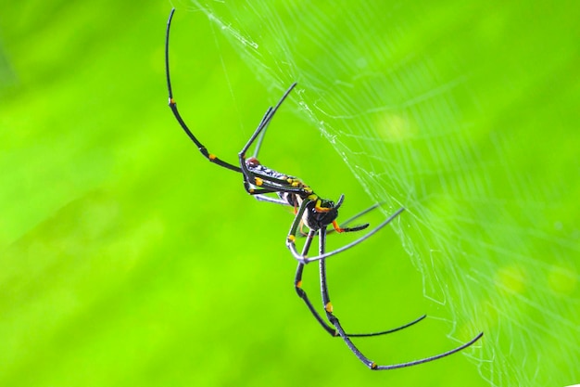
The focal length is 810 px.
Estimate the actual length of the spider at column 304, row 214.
That's around 13.5 centimeters.
